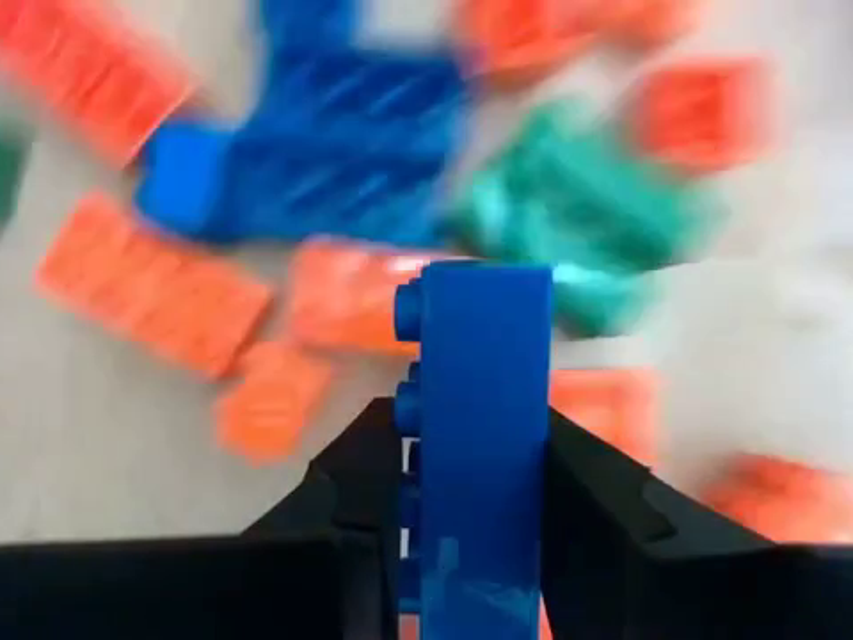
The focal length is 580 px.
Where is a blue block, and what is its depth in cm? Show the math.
Pixel: (377, 98)
Edges: (266, 84), (465, 109)
Size in the image = sqrt((465 - 266)**2 + (109 - 84)**2) = 201 px
Actual size ~ 6.1 cm
Distance from the camera = focal length * actual size / size in the image = 580 * 6.1 / 201 = 17.6 cm
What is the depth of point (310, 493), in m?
0.067
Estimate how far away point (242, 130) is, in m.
0.169
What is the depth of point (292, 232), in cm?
17.0
